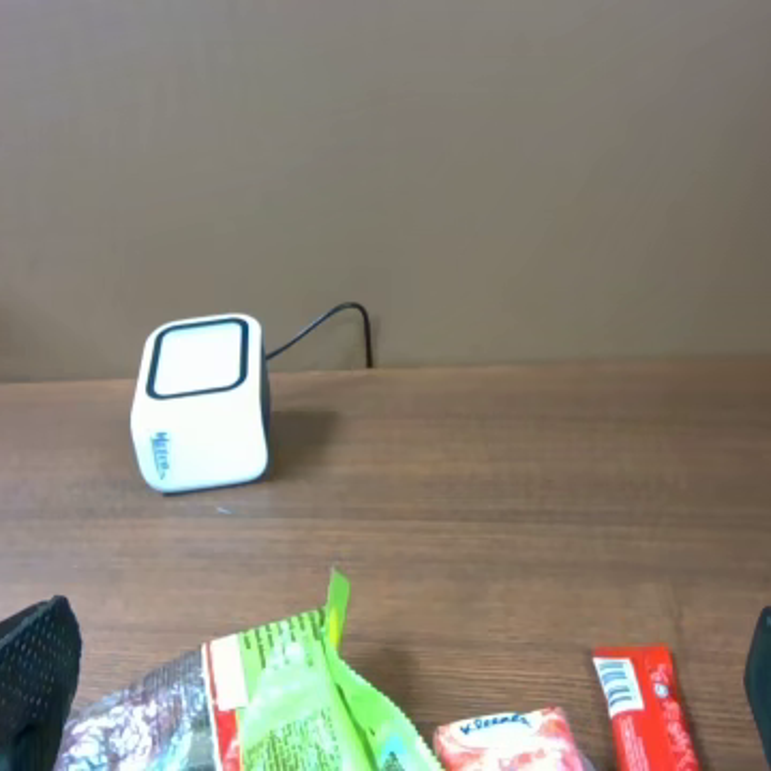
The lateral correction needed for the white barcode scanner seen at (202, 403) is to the left.
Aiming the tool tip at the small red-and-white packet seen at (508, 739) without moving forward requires 3.5 cm right and 15.9 cm down.
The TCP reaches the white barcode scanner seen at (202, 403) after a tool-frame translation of 14.6 cm left, 13.8 cm down and 35.2 cm forward.
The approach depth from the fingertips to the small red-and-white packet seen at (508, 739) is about 11.0 cm.
